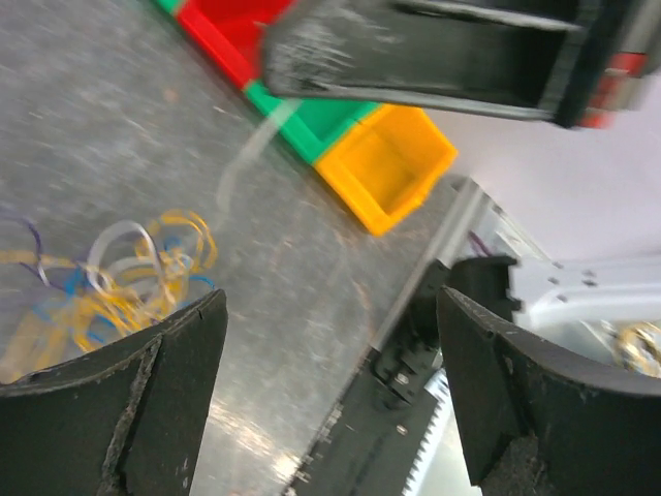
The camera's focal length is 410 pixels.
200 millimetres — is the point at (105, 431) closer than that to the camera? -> Yes
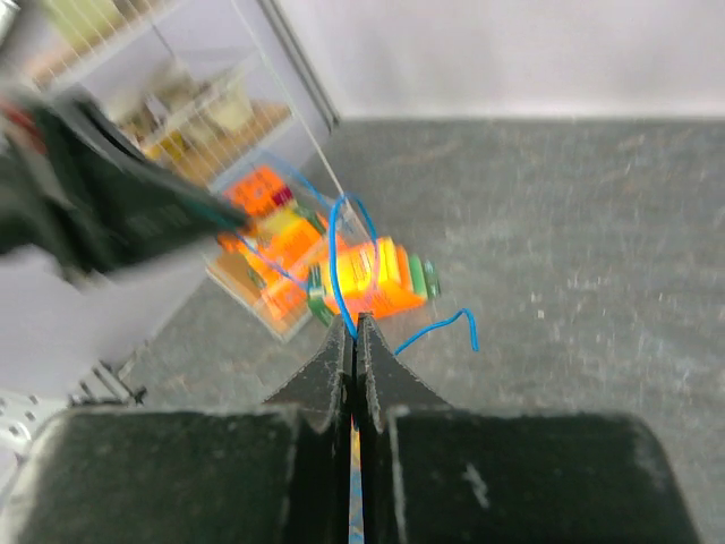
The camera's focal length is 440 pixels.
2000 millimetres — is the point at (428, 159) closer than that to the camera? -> Yes
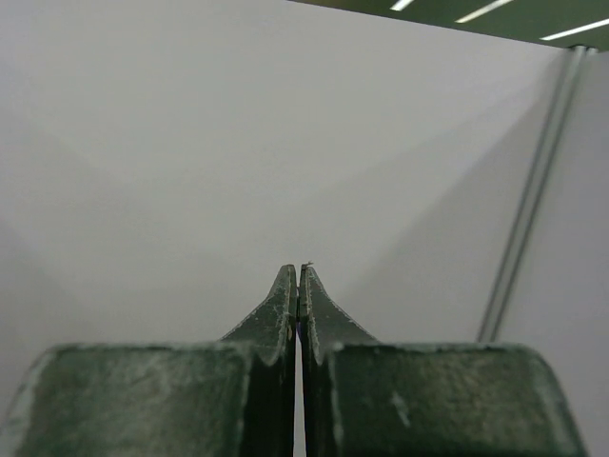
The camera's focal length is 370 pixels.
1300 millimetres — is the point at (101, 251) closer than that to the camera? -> Yes
